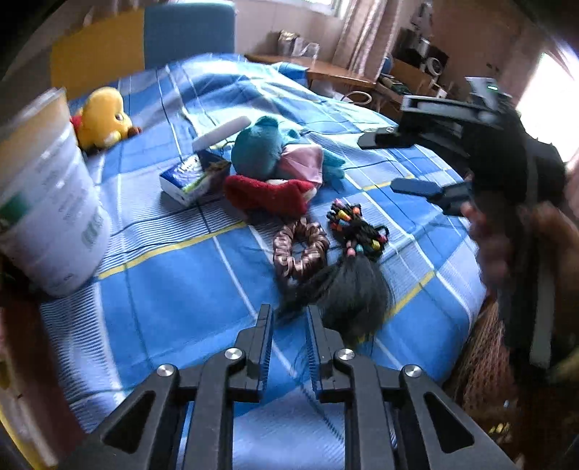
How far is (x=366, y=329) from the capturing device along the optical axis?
6.37 inches

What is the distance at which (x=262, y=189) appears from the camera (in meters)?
0.213

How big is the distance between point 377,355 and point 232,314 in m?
0.127

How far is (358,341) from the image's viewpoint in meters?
0.170

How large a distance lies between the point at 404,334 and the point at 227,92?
0.530m

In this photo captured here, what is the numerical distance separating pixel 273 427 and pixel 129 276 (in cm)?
17.4

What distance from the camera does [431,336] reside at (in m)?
0.181

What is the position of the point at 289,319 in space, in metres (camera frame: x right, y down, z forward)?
(0.001, 0.054, 0.174)

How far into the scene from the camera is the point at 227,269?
0.191m

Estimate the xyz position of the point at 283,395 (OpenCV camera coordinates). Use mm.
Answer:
(-3, 103, 137)

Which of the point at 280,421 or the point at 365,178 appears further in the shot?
the point at 365,178

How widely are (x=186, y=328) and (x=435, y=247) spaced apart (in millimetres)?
308

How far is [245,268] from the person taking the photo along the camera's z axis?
0.195m

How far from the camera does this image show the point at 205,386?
2.28 inches

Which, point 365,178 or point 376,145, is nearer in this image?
point 376,145

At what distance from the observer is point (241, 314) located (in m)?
0.170

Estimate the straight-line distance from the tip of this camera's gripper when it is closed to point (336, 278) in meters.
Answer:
0.062

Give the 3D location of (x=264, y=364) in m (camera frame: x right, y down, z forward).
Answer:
(-0.009, 0.042, 0.075)

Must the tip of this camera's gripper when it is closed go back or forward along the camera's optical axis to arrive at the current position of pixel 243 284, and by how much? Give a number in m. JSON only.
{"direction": "forward", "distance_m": 0.056}

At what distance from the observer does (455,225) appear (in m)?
0.302

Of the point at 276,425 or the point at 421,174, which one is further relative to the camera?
the point at 421,174

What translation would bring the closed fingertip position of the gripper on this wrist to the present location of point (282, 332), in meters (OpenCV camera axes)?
(-0.004, 0.028, 0.036)

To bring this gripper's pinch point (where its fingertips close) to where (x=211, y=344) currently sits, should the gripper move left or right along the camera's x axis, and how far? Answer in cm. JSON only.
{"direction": "left", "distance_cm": 5.8}

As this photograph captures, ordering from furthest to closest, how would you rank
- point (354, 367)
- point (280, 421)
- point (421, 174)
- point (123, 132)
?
point (421, 174), point (123, 132), point (280, 421), point (354, 367)

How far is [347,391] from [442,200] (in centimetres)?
21.0

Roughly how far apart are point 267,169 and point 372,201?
0.150m

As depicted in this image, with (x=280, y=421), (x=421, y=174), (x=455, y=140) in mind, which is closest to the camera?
(x=455, y=140)
